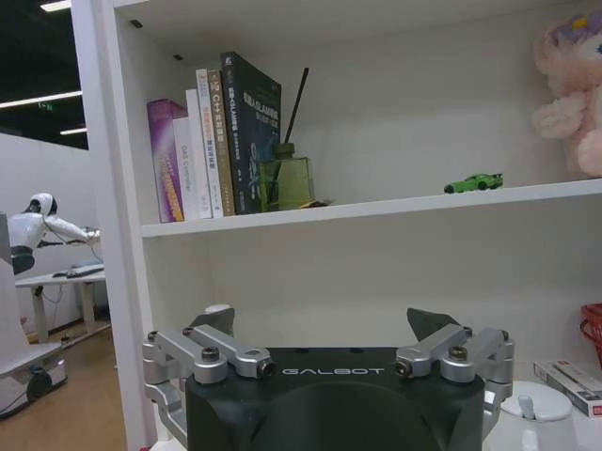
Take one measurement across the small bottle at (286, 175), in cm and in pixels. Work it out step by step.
True size ≈ 8.9 cm
Edge pixels: (259, 178), (310, 174)
Apparent size = √((310 - 259)² + (178 - 174)²) = 51 px
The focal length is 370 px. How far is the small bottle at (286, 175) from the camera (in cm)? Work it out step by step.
Distance from the camera = focal length · true size / apparent size = 370 · 8.9 / 51 = 64.6 cm
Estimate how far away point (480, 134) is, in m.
0.699
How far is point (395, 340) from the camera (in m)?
0.753
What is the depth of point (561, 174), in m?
0.677
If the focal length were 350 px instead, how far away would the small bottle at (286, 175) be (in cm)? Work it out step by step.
Distance from the camera = focal length · true size / apparent size = 350 · 8.9 / 51 = 61.1 cm
